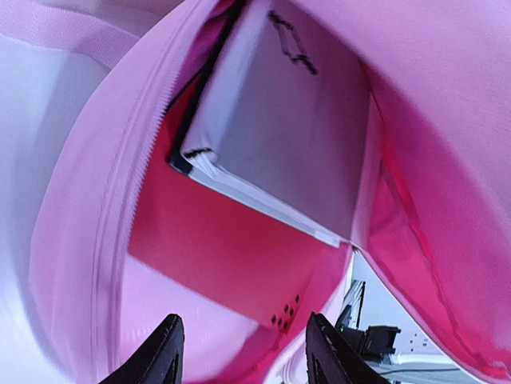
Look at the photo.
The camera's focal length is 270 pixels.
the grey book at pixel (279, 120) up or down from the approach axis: up
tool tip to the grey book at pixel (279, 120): 3.7 in
